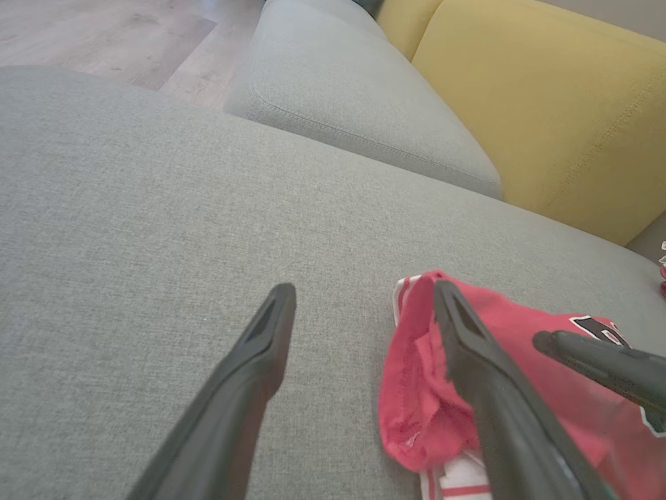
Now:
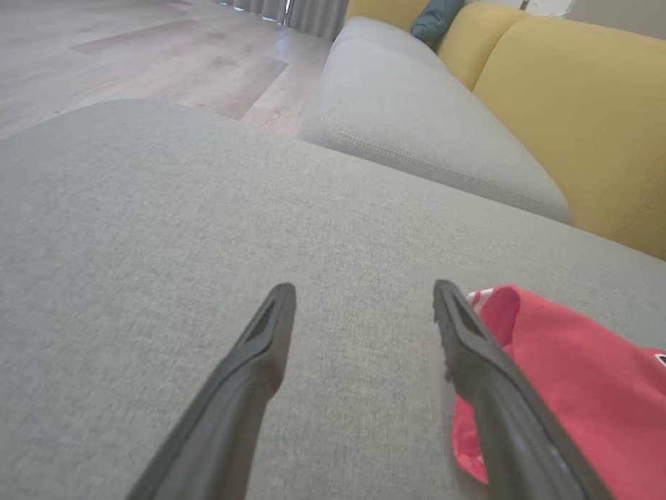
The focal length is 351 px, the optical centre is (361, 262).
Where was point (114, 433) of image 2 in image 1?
[5, 465]
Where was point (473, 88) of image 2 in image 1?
[411, 58]
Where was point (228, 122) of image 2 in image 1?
[138, 93]
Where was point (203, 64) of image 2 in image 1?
[117, 21]
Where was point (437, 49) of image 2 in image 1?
[375, 15]
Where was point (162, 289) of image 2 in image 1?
[56, 295]
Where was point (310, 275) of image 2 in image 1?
[232, 268]
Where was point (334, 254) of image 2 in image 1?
[259, 243]
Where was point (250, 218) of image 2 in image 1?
[162, 206]
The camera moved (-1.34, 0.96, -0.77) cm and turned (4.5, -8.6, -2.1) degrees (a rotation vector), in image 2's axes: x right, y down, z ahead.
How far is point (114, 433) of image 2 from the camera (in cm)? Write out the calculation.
Same point in image 1: (5, 465)
Lens distortion: too large to triangulate
Depth ~ 14.1 cm
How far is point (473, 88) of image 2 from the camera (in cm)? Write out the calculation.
Same point in image 1: (411, 58)
Lens distortion: small
With the camera's turn undone = (411, 58) rotated by (-4.5, 8.6, 2.1) degrees = (470, 90)
Disparity in x = 470 - 473 = -3 px, too small to triangulate
Depth ~ 155.0 cm
